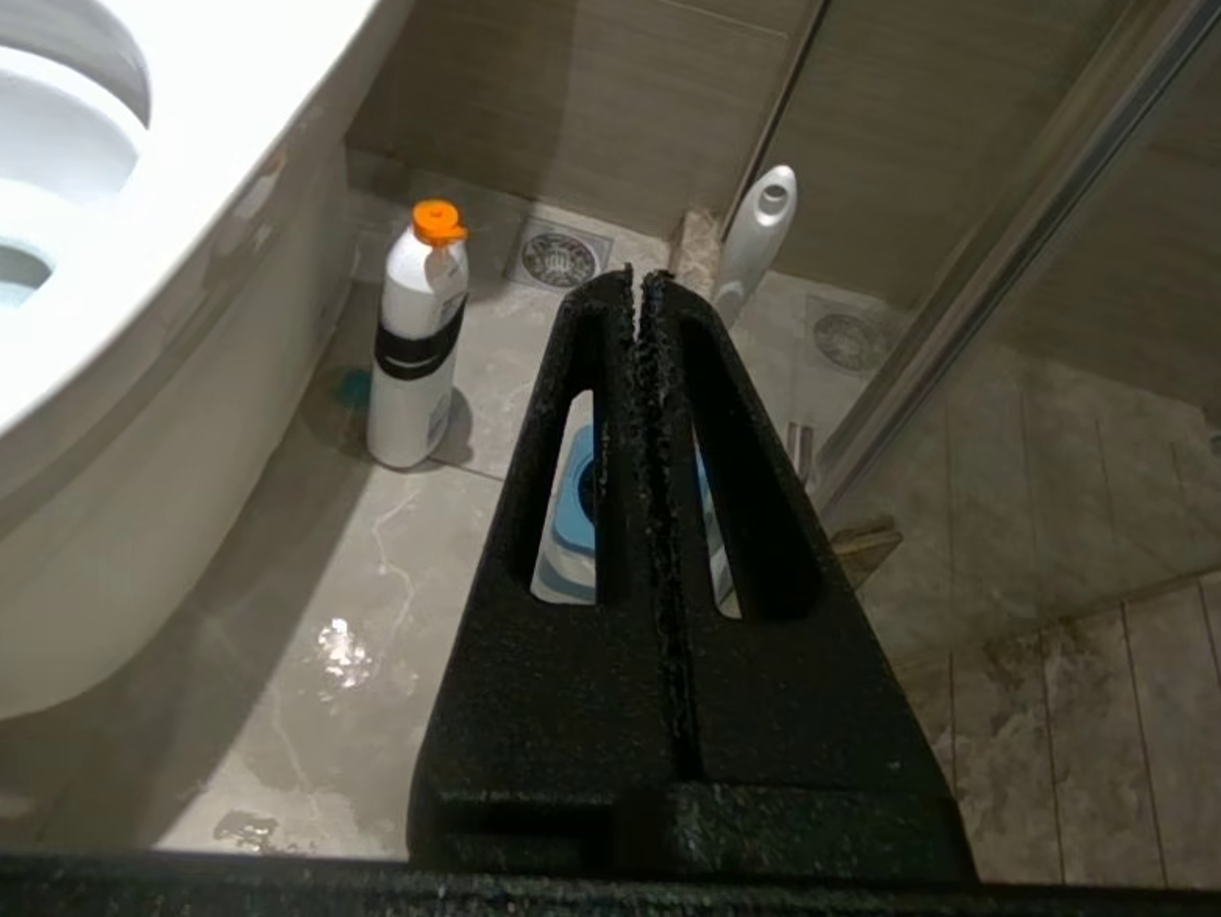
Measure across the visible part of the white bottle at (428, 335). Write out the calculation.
Physical size ~ 6.4 cm
Opposite edges: (376, 328), (458, 339)
Size in the image = sqrt((458 - 376)**2 + (339 - 328)**2) = 83 px
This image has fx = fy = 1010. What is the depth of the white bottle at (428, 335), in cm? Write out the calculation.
Distance = focal length * physical size / size in the image = 1010 * 6.4 / 83 = 77.9 cm
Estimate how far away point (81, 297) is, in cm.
43.9
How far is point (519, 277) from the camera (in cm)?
106.2
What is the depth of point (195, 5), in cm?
57.4
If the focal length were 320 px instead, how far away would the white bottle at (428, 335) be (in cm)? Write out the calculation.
Distance = focal length * physical size / size in the image = 320 * 6.4 / 83 = 24.7 cm
